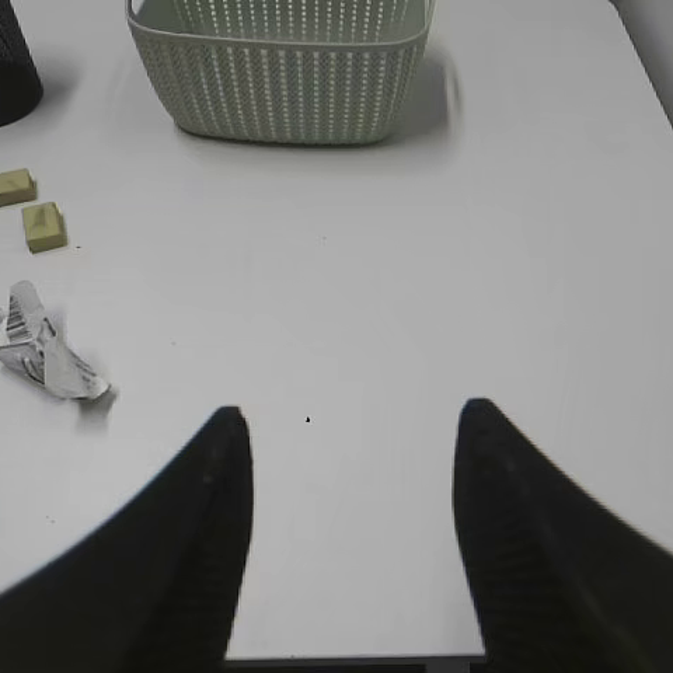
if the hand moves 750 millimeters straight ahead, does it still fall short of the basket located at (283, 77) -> No
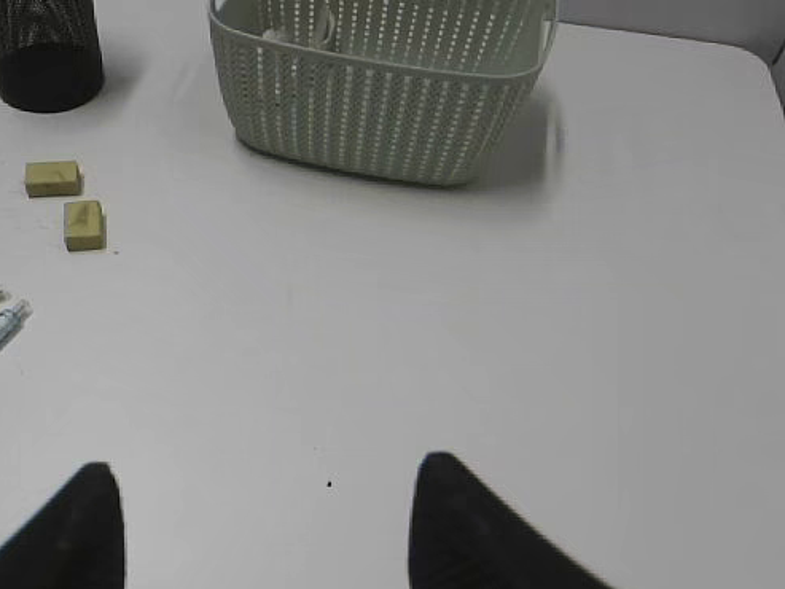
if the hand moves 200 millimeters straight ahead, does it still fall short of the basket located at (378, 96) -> Yes
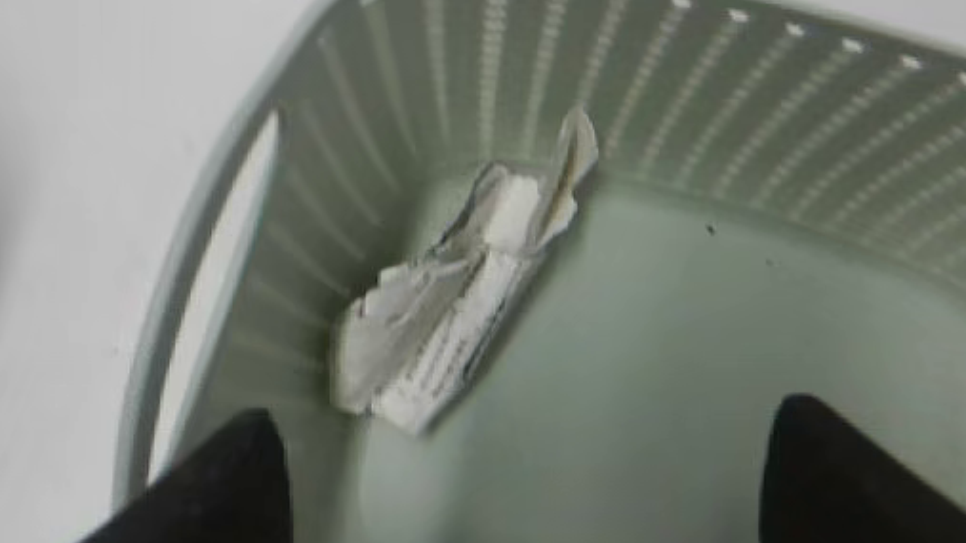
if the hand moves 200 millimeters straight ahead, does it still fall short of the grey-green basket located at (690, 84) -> No
